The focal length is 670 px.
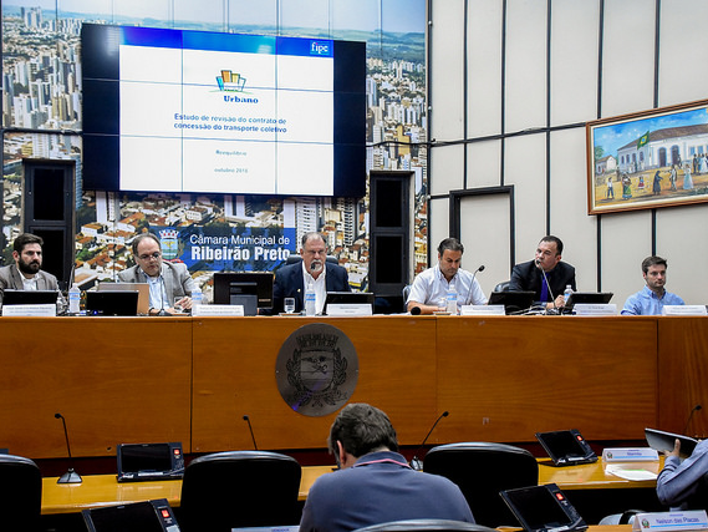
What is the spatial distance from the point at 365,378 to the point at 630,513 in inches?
46.8

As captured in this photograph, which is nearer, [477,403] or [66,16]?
[477,403]

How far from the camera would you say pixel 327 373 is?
9.93 feet

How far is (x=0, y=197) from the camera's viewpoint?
633 centimetres

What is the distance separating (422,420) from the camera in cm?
312

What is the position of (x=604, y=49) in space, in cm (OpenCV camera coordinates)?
(236, -204, 640)

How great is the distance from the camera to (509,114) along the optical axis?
702cm

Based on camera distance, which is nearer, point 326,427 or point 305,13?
point 326,427

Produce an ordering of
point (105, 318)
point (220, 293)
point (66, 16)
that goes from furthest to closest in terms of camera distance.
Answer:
point (66, 16) > point (220, 293) > point (105, 318)

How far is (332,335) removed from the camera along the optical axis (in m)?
3.06

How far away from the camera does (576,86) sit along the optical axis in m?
6.61

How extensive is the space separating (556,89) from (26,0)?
522 centimetres

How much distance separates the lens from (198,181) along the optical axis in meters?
6.66

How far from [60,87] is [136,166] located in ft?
3.40

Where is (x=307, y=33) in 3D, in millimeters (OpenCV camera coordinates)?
(-488, -2462, 7122)

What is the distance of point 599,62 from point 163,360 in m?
5.28

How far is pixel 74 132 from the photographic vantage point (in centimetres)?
647

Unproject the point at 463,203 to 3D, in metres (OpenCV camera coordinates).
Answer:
(1.19, -0.68, 7.34)

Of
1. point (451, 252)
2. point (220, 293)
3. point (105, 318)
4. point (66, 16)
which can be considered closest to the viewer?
point (105, 318)

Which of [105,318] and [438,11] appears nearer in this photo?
[105,318]

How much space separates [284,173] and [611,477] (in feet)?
16.0

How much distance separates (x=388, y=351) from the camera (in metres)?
3.11

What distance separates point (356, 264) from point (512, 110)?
2.28 metres
